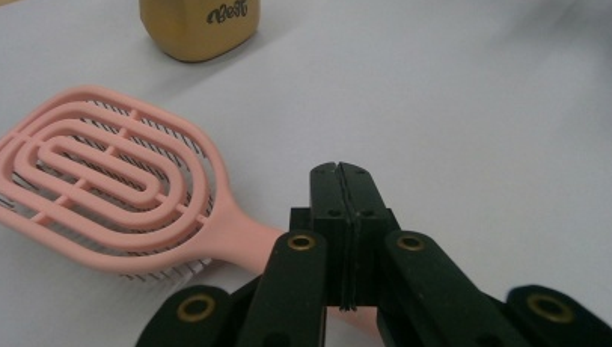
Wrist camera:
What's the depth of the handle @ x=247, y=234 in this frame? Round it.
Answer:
around 0.14 metres
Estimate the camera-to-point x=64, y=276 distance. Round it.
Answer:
around 0.14 metres
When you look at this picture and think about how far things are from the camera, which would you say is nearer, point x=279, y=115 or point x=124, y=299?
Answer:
point x=124, y=299
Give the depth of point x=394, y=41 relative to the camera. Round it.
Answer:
around 0.26 metres
